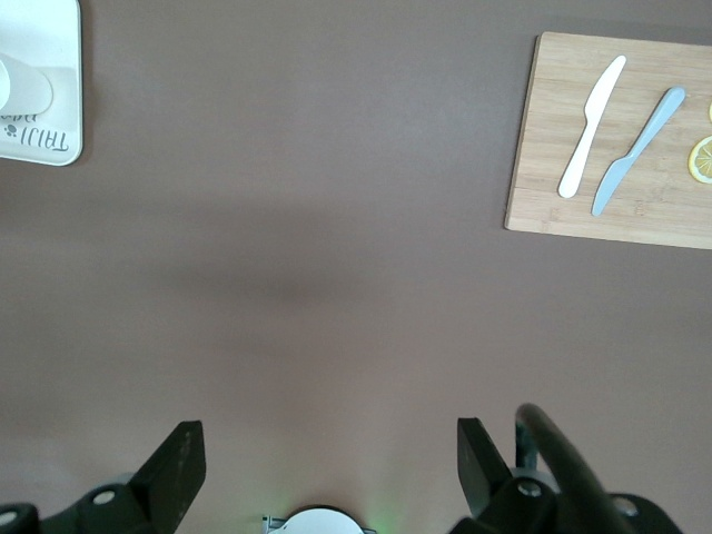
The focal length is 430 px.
Question: Please tell me whether point [665, 454] or point [594, 138] is farther from the camera.
Answer: point [665, 454]

Question: What distance separates point [648, 258] from point [601, 235]? (Unit: meters) Number only.
Answer: 0.083

Question: Roughly how far is point [665, 454] from point [594, 138] in the actual scene? (Unit: meters) Number only.
Answer: 0.498

Question: distance from camera to point [601, 235]? (Unit: meters) Number only.
Answer: 0.563

Question: What depth does the camera see point [648, 258] at? (Unit: meters) Number only.
Answer: 0.581

Question: Estimate the real-world distance between point [463, 92] and point [87, 223]. (Unit: meters) Number only.
Answer: 0.529

Question: Give me the depth of point [463, 92]. (Unit: meters) Number only.
Answer: 0.535

Question: distance from camera to point [243, 348]? (Unit: meters) Number only.
Answer: 0.626

